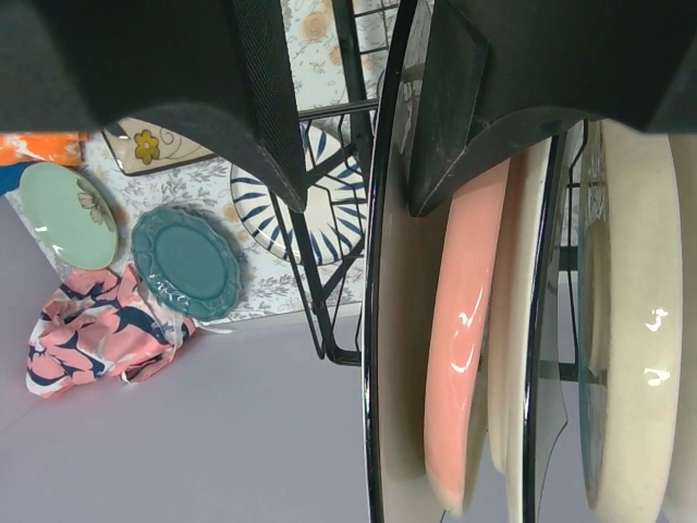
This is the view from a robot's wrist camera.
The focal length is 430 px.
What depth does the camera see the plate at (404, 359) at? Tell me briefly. Roughly 14.1 centimeters from the viewpoint.
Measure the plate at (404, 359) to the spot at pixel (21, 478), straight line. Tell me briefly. Roughly 72.4 centimeters.
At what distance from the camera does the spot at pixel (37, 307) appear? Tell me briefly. I'd estimate 82.3 centimeters.
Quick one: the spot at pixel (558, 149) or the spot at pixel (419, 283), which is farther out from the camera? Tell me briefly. The spot at pixel (419, 283) lies farther out.
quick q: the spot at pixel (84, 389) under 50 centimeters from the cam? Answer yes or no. no
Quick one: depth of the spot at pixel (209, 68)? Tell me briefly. It's 4.9 centimeters away.
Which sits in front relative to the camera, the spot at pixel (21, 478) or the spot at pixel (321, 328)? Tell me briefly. The spot at pixel (321, 328) is closer to the camera.
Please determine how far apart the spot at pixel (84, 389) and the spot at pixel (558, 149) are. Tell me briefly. About 91.3 centimeters, straight-line.
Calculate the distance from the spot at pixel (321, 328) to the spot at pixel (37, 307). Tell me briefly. I get 76.2 centimeters.
